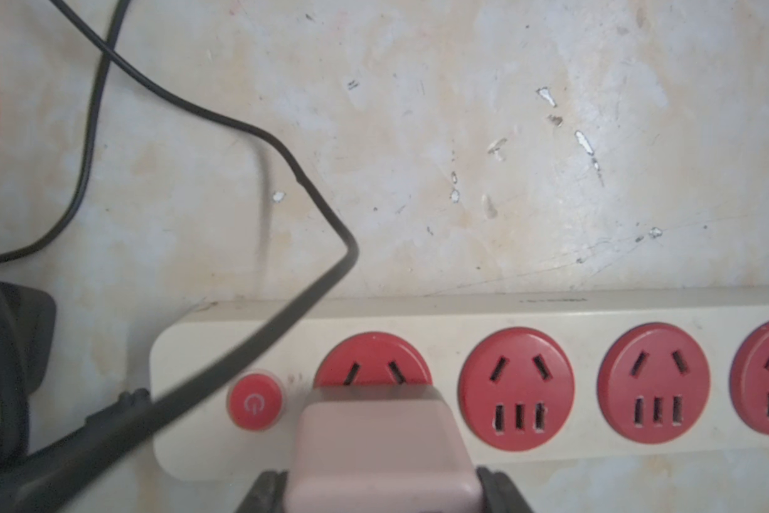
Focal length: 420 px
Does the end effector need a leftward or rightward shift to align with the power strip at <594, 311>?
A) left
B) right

B) right

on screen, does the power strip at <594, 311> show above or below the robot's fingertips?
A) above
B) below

A) above

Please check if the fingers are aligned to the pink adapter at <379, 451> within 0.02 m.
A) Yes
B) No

A) Yes

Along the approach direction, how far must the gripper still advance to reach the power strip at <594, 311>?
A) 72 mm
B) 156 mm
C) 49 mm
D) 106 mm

C) 49 mm

